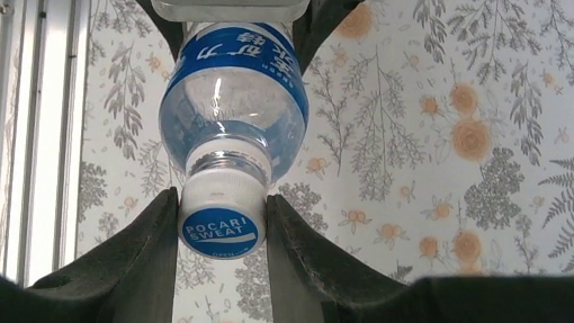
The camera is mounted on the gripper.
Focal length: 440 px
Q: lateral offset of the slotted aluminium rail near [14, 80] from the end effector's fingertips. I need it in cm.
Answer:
left: 19.6 cm
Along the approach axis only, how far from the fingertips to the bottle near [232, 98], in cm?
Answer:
4.0 cm
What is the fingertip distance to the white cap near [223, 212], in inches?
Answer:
0.5 in
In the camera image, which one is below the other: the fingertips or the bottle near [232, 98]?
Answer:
the fingertips
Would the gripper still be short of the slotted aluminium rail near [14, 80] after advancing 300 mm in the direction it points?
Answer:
nope
